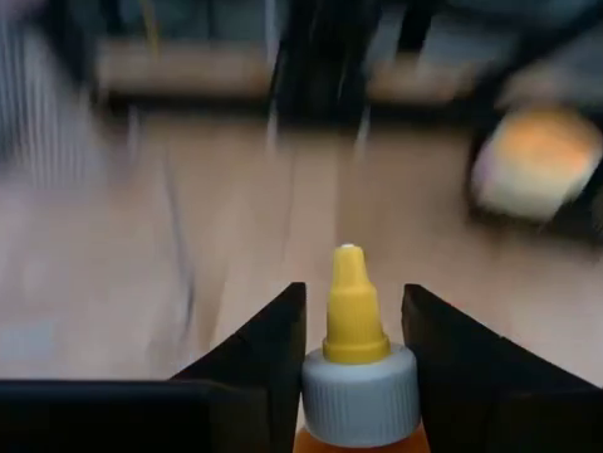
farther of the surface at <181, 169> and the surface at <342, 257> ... The surface at <181, 169>
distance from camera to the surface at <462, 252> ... 36.6 cm
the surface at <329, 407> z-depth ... 8.2 cm
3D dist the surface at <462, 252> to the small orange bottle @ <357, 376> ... 31.6 cm
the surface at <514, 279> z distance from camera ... 34.5 cm
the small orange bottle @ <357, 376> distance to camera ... 8.1 cm
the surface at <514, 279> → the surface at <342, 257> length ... 30.5 cm
